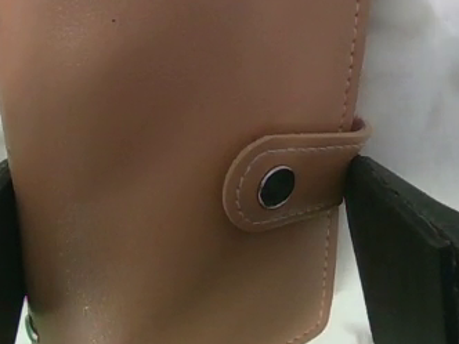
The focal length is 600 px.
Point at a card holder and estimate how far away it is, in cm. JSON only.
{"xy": [150, 65], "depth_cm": 10.6}
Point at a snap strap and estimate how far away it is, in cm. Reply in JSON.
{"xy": [289, 181], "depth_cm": 12.6}
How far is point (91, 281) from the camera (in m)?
0.116
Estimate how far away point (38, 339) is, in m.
0.128
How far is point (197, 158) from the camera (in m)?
0.115
